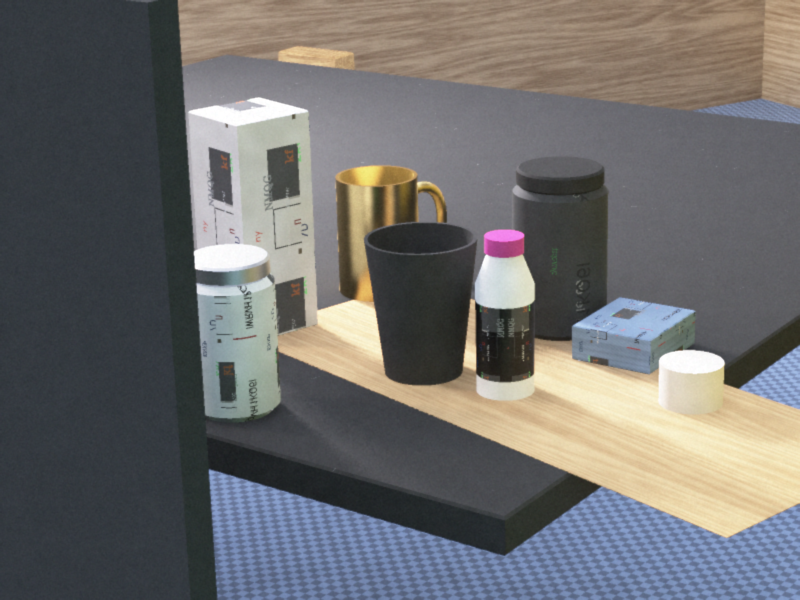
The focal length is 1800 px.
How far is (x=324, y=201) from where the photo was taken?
193.1 cm

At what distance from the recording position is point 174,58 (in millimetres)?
839

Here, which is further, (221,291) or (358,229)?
(358,229)

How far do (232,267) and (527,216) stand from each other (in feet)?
0.921

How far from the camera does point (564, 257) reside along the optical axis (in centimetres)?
147.0

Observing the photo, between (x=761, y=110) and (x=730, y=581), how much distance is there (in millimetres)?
3182

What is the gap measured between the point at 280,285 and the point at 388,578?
4.316 feet

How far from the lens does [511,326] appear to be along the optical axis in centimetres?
136.0

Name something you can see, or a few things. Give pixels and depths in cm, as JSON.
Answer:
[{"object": "cup", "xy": [422, 298], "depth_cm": 138.0}, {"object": "box", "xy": [632, 335], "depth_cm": 142.4}]

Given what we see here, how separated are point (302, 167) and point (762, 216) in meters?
0.559

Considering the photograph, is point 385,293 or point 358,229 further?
point 358,229

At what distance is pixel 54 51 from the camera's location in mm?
863

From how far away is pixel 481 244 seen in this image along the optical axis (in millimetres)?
1767

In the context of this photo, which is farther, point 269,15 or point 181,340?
point 269,15

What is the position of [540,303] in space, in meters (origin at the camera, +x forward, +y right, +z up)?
(1.488, 0.116, -0.003)

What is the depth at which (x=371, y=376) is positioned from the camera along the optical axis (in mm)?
1435

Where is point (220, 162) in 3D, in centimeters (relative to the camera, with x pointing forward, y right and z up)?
(148.2, -14.8, 11.3)

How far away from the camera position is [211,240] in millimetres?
1521
